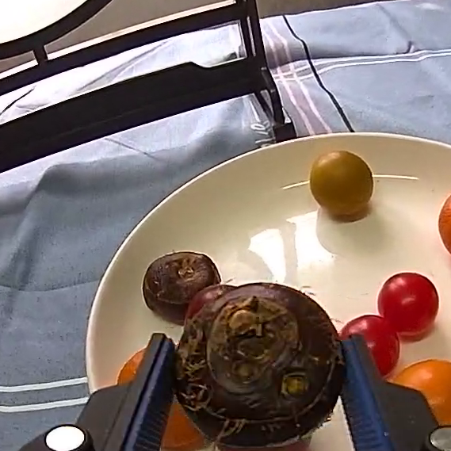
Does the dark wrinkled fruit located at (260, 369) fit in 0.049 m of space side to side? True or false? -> true
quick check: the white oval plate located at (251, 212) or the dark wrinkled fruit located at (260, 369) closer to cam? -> dark wrinkled fruit
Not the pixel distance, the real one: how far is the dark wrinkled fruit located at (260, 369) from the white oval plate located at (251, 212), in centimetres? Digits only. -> 20.7
